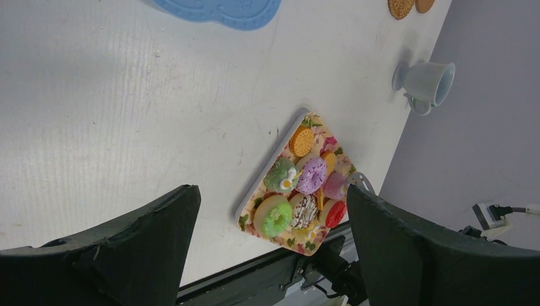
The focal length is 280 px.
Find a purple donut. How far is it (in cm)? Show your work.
Pixel: (312, 178)
Endpoints: (304, 194), (322, 158)
Size in the image = √((322 - 304)² + (194 - 158)²) = 40 px
Physical size ≈ 6.6 cm
Distance from the camera = focal length · physical size / size in the image = 280 · 6.6 / 40 = 46.2 cm
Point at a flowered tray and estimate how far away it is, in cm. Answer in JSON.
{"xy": [295, 243], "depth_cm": 56.4}
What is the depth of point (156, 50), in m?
0.257
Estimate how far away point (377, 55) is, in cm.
52.0
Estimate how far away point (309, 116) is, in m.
0.436
